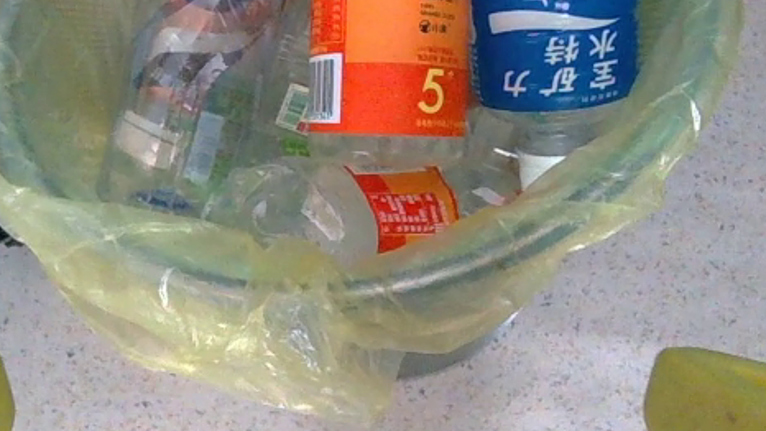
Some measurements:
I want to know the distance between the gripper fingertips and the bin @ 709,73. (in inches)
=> 5.9 in
